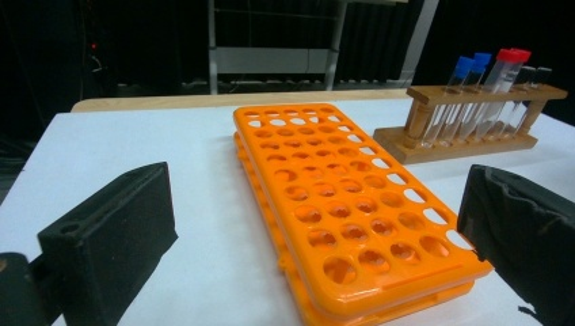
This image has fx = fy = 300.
Estimate how far from the lens the spot at (391, 34) is. Give it in cm. Leave out the unit.
244
Need depth of the spot at (98, 42) from the camera. Give it in cm. Leave out the unit.
173
Which object lies further away from the lens, the spot at (537, 74) or the spot at (265, 15)?
spot at (265, 15)
How far away does the spot at (556, 148) sit from the point where this was shot, in cm? Leave out the unit.
44
I need to know: is the spot at (251, 162) over 40 centimetres from the camera?
no
